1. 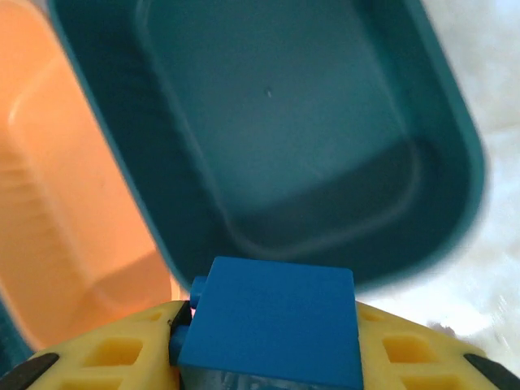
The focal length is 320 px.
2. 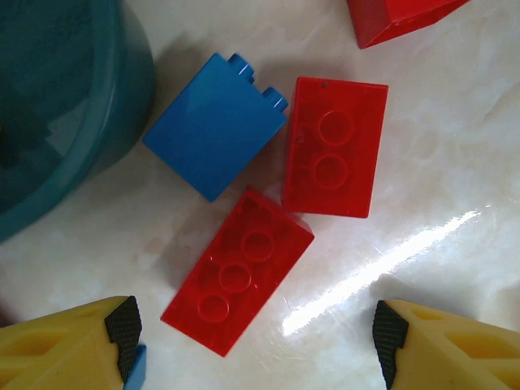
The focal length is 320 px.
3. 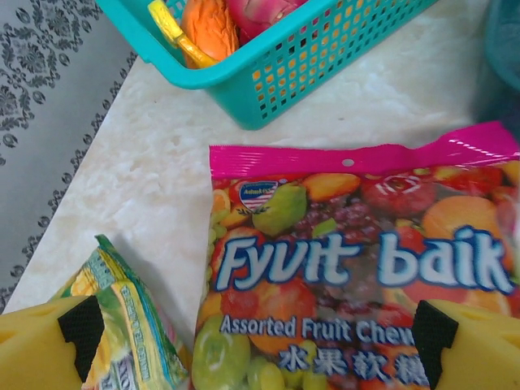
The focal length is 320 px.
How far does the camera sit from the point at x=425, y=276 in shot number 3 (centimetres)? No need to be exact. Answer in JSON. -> {"result_cm": 16}
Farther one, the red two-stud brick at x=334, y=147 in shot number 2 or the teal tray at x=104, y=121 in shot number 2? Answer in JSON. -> {"result": "red two-stud brick"}
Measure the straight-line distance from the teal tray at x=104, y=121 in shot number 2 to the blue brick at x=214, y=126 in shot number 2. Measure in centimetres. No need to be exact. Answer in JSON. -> {"result_cm": 4}
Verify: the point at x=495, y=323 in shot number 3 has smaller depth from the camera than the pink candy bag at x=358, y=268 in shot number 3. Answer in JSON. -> {"result": true}
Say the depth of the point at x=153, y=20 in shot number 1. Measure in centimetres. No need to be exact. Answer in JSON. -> {"result_cm": 22}
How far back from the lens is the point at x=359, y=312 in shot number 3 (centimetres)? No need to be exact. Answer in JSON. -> {"result_cm": 16}
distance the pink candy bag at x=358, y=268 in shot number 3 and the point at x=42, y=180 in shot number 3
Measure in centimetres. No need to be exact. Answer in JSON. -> {"result_cm": 36}
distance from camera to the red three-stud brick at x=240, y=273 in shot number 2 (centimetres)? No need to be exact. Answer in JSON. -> {"result_cm": 13}
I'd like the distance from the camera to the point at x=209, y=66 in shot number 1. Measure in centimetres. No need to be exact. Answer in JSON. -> {"result_cm": 22}
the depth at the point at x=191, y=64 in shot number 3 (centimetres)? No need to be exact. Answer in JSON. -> {"result_cm": 29}
